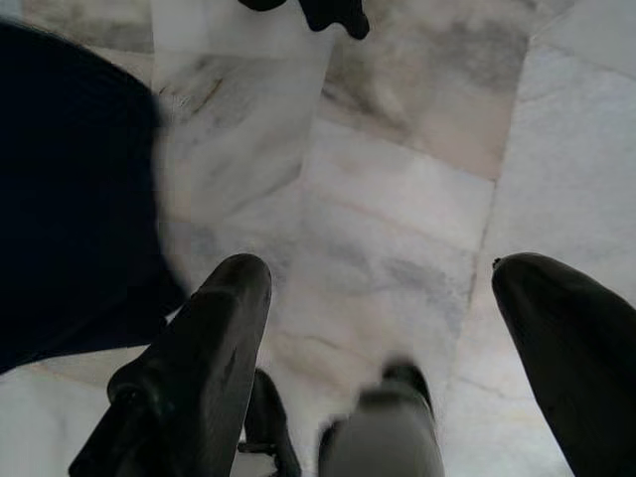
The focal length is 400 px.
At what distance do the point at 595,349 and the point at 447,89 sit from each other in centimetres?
64.0

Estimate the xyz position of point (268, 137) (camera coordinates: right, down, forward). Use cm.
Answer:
(-8.6, -16.8, 68.3)

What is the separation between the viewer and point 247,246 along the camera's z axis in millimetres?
671

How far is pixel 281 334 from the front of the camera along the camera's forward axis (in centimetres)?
64.9

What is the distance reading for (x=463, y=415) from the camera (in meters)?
0.59

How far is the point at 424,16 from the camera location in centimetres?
65.1

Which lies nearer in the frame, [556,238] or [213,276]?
[213,276]

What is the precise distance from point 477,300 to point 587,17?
463mm

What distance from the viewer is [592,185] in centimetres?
58.4

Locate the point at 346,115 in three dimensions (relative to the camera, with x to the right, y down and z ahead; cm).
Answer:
(4.5, -19.8, 66.0)

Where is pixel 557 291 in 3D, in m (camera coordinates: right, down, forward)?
(0.047, 0.011, 0.078)

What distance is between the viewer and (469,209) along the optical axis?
611 millimetres

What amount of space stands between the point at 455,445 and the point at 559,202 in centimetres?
39.4

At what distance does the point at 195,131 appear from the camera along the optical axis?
715 millimetres

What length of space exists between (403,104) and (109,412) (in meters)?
0.65

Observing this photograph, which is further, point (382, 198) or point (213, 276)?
point (382, 198)

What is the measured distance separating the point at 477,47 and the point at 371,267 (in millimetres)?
390

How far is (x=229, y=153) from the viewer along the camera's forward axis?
69.5cm

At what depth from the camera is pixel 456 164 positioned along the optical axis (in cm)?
62.0

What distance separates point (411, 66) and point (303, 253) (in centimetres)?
35.4

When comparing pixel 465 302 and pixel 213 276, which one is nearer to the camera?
pixel 213 276
